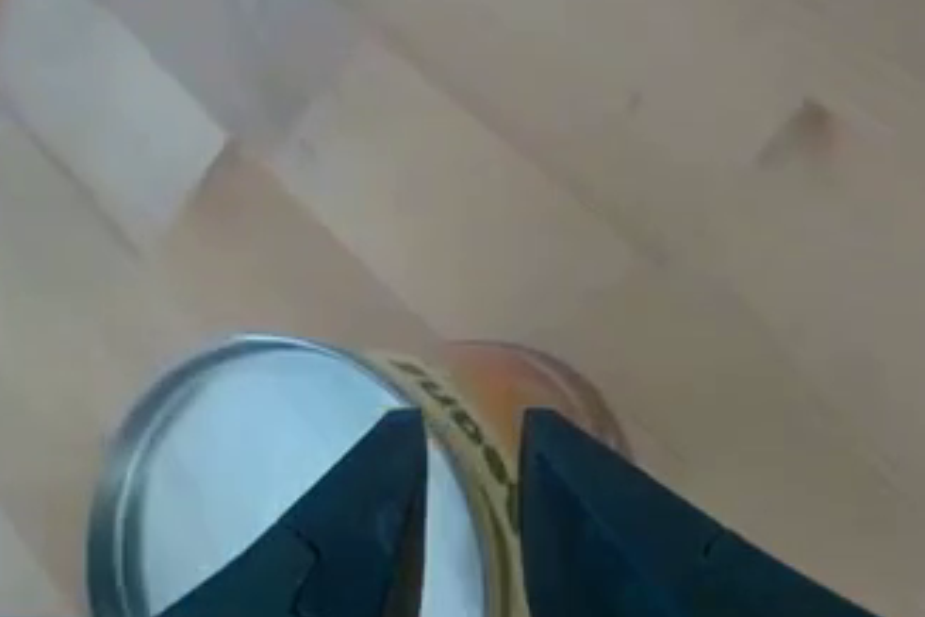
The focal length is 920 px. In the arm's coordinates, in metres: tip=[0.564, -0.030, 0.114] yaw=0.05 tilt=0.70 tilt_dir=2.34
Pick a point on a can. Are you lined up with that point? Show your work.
Can: at (253, 417)
Spot straight below the gripper: (673, 440)
Offset right in the picture ~ -0.046 m
Offset up in the picture ~ 0.005 m
Picture right, in the arm's axes = (cos(yaw), sin(yaw)) = (cos(0.05), sin(0.05)) = (0.999, 0.050)
Picture up, in the arm's axes = (-sin(yaw), cos(yaw)) = (-0.050, 0.999)
Move = offset right * picture right + offset up * picture up = -0.046 * (0.999, 0.050) + 0.005 * (-0.050, 0.999) = (-0.046, 0.003) m
Target = tip + move = (0.564, -0.030) + (-0.046, 0.003) = (0.518, -0.027) m
Distance to move = sqrt((-0.046)**2 + 0.003**2) = 0.046 m
Lined up (within 0.02 m)? 0.046 >= 0.02, so no
